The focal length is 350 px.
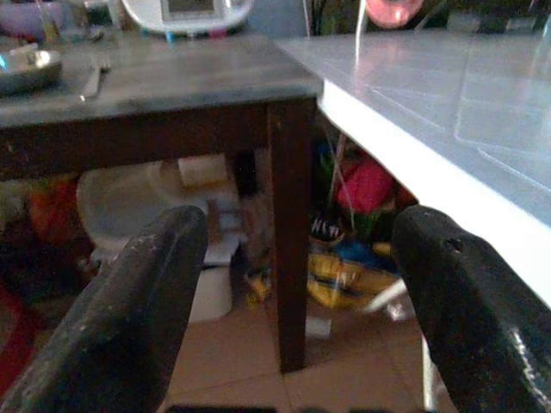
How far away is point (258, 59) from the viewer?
1.888 feet

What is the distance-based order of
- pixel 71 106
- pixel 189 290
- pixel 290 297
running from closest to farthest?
pixel 189 290 → pixel 71 106 → pixel 290 297

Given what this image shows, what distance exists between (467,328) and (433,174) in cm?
20.9

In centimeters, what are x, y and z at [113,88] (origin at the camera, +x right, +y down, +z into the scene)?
(-21.8, -15.5, 44.7)

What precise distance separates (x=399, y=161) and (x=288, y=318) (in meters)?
0.56

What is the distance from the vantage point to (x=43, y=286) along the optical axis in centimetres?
98.2

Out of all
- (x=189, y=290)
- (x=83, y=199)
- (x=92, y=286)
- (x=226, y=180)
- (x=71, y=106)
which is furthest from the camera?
(x=226, y=180)

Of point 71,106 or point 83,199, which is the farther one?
point 83,199

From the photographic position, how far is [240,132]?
0.46 meters

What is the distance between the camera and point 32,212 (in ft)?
2.88

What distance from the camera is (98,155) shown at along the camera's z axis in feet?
1.41

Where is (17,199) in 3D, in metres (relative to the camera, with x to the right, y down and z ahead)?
(-0.659, -0.022, 0.861)

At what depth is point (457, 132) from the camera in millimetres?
287

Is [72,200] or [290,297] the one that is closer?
[290,297]

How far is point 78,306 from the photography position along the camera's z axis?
0.202 feet

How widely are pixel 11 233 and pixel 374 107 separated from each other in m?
0.97

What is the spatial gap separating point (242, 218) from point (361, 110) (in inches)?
25.49

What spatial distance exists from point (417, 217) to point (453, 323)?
3.2cm

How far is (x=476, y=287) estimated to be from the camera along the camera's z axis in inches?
2.60

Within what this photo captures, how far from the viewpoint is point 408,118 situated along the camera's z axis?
1.035ft

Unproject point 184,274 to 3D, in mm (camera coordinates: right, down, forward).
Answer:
(-23, 16, 83)

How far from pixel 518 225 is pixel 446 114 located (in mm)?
161
